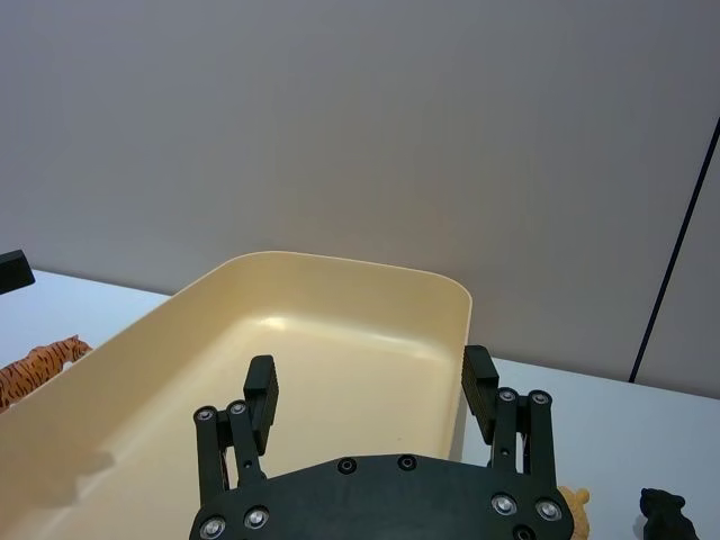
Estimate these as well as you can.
Q1. Tell me the distance between the camera and the surface at x=682, y=33. Report lengths in cm. Tell me briefly.
A1. Looks like 29.2 cm.

Q2. What's the z-distance of the tiger at x=39, y=365 from the camera (cm)? Tell me briefly.
A2. Somewhere near 35.2 cm.

Q3. Tell which is farther away: the surface at x=425, y=482 or the surface at x=342, y=267. Answer in a sentence.
A3. The more distant is the surface at x=342, y=267.

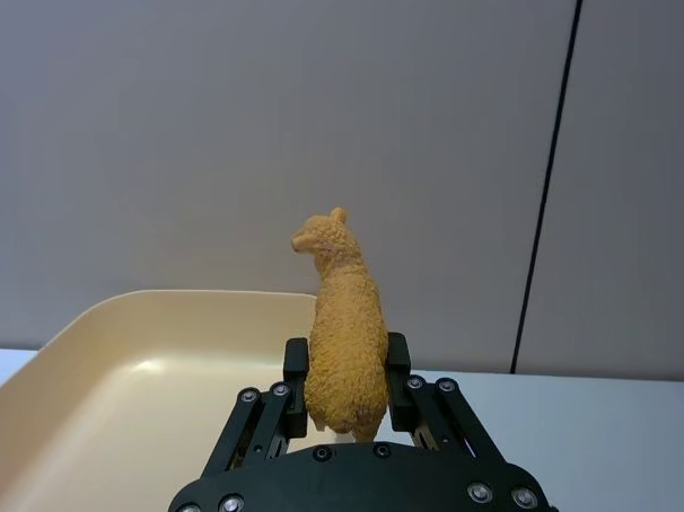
Q4. Tell me the distance between the camera and the tan woolly alpaca toy at x=345, y=326. Report lengths in cm. Tell me briefly.
A4. Looks like 16.1 cm.

Q5. What's the z-distance of the surface at x=595, y=270 from the camera (cm)? Tell me briefly.
A5. Somewhere near 36.7 cm.

Q6. Tell which is farther away: the surface at x=354, y=496 or the surface at x=193, y=181. Answer in a sentence.
A6. The more distant is the surface at x=193, y=181.

